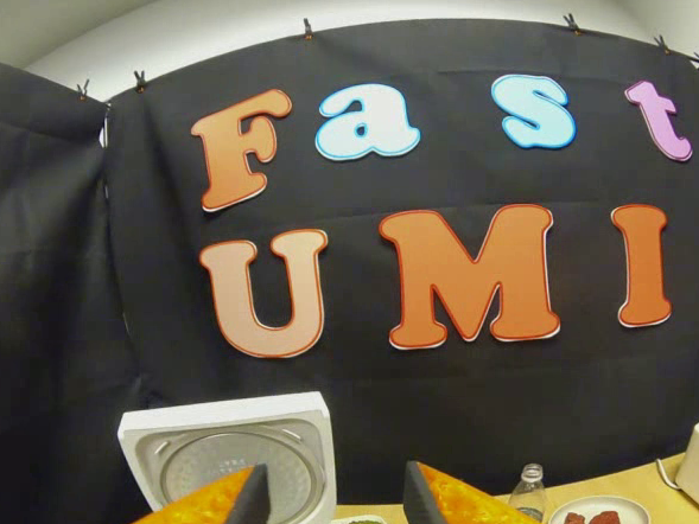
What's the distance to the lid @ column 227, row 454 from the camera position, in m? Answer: 0.344 m
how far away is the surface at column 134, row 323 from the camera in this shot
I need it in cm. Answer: 93.8 cm
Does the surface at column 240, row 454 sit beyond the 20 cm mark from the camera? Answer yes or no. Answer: yes
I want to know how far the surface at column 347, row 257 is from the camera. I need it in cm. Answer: 79.5 cm
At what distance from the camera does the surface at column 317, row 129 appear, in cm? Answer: 84.8 cm
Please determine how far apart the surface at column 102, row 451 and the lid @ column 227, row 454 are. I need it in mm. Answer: 663 mm
